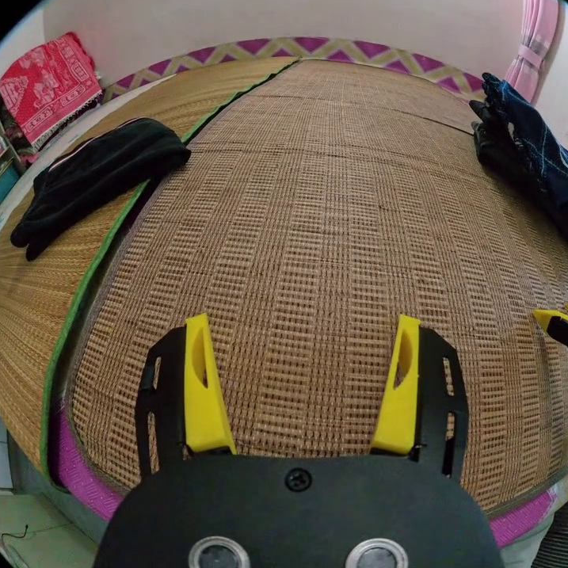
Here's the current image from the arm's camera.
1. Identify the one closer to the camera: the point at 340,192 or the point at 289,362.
point at 289,362
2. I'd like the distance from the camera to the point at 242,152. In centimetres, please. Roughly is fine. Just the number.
32
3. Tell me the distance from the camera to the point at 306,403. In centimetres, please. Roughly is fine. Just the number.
15
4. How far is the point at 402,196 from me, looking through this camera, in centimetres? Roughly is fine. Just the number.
26
